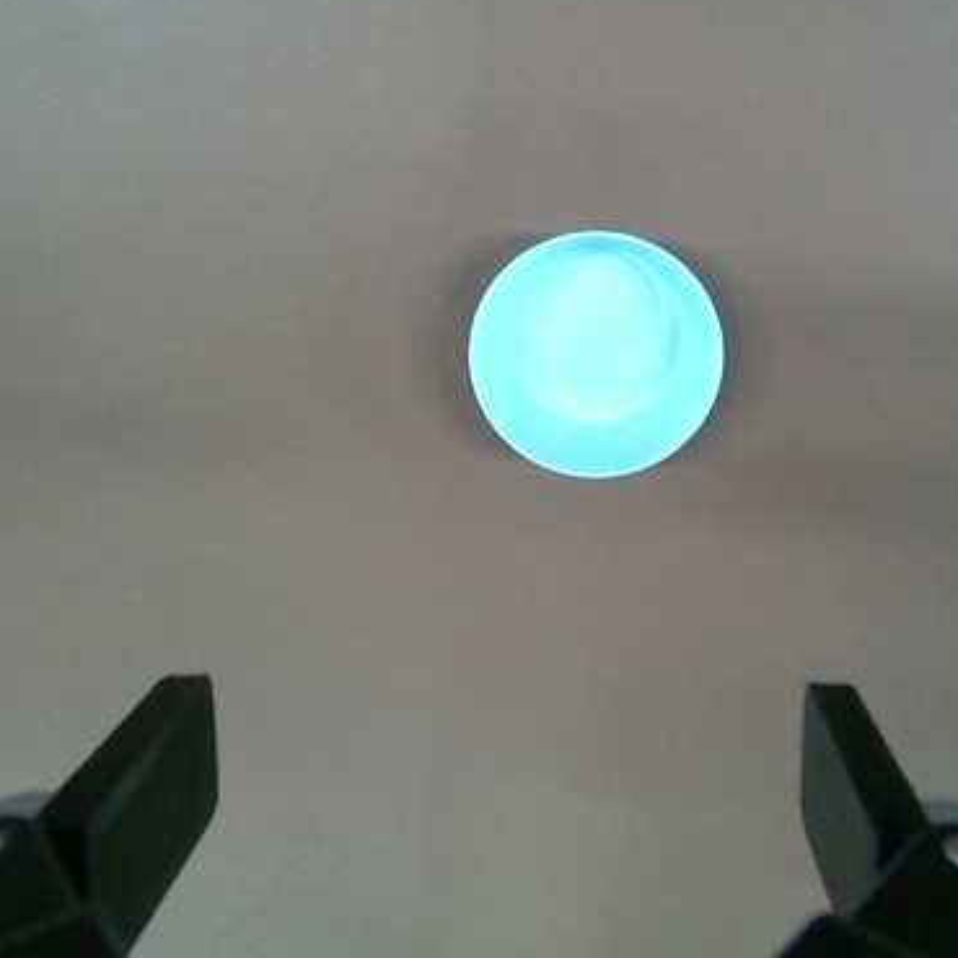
How far do the arm's fingertips sit from the blue bowl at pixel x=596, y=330? The blue bowl is 35.4 cm away.
